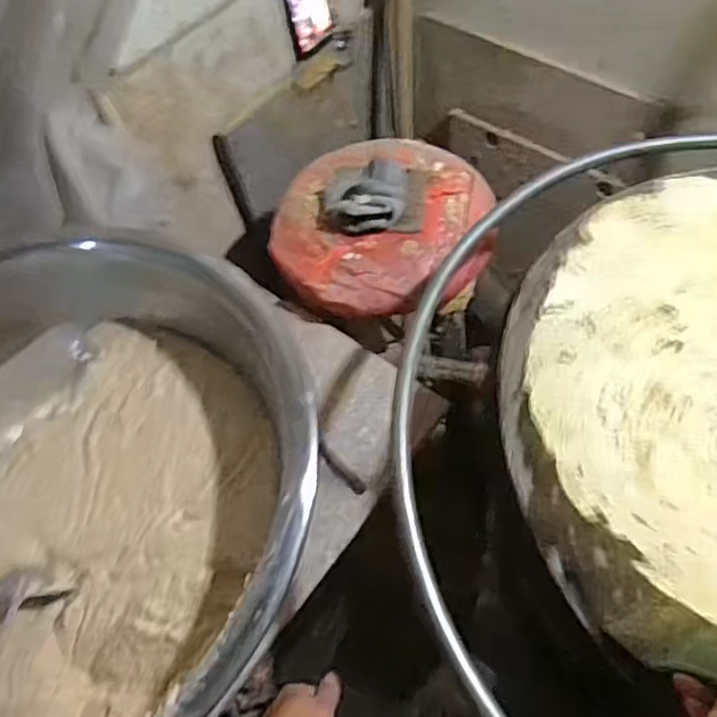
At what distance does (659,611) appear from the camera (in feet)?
1.63

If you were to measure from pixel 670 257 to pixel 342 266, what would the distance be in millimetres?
414

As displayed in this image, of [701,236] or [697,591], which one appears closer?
[697,591]

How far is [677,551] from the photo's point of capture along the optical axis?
0.47m

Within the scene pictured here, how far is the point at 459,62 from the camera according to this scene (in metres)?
1.18

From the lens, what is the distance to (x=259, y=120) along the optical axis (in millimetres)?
1058

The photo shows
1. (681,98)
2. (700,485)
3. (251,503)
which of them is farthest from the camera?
(681,98)

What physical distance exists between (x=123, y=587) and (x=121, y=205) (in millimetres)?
461

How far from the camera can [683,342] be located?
0.61 meters

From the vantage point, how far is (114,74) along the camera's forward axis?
852mm

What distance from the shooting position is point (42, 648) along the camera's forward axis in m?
0.70

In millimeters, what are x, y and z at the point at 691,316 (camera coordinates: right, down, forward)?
(331, -42, 623)

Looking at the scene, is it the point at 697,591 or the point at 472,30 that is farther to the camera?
the point at 472,30

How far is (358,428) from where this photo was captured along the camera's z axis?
83.5 cm

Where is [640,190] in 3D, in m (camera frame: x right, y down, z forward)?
(0.328, -0.195, 0.724)

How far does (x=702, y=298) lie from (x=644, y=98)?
563 mm

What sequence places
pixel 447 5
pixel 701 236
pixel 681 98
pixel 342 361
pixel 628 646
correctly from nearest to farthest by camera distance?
pixel 628 646 < pixel 701 236 < pixel 342 361 < pixel 681 98 < pixel 447 5

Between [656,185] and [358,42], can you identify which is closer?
[656,185]

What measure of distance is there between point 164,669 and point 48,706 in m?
0.11

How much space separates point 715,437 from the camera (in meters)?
0.57

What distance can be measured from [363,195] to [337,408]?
300 millimetres

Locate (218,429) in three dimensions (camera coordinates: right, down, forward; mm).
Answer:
(-164, 82, 795)

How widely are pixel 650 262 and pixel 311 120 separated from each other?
73.5cm
